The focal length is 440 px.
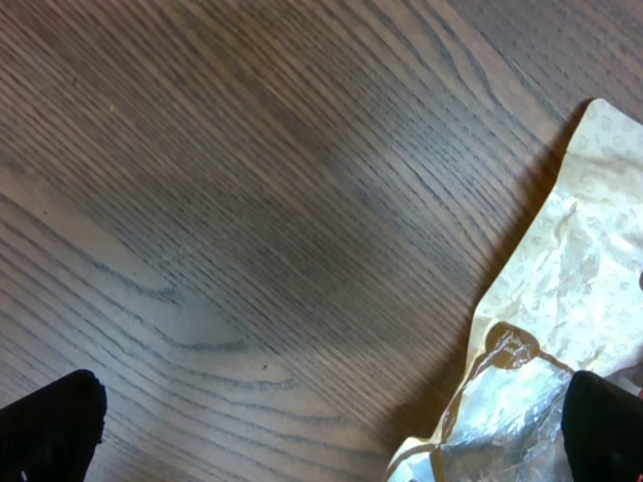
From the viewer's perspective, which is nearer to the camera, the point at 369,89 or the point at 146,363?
the point at 369,89

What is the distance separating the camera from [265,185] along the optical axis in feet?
0.602

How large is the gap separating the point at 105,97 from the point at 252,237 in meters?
0.081

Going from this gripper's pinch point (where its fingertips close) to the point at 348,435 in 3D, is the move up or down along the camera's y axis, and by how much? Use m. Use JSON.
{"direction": "down", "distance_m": 0.062}

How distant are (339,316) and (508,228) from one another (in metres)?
0.084

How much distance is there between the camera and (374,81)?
0.572 ft

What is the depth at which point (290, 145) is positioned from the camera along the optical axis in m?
0.180

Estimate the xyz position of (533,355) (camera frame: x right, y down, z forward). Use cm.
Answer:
(10.0, 5.4, 20.2)

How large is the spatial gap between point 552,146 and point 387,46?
3.19 inches

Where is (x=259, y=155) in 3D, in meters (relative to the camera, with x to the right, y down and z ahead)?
(-0.026, -0.035, 0.181)

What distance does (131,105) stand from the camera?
0.176 metres

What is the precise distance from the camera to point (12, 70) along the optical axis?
6.78 inches

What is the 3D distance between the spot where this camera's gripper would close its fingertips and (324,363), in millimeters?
111

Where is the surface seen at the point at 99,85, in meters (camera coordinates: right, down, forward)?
(-0.088, -0.062, 0.174)

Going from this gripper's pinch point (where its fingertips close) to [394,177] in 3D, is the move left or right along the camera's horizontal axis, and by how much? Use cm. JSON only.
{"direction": "right", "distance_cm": 3.0}

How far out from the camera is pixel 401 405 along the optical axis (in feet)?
0.687

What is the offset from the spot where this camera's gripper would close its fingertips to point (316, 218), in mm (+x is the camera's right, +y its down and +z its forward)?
(-3, -43, 92)

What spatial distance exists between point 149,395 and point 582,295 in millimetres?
207

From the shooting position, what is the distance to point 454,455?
20.1 centimetres

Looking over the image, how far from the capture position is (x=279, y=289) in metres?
0.195

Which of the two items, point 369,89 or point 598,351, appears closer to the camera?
point 369,89

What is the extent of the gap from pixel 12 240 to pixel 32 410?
0.144 meters

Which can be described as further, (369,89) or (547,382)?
(547,382)

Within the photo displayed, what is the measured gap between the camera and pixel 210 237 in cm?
18.9

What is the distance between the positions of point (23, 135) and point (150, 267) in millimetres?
73
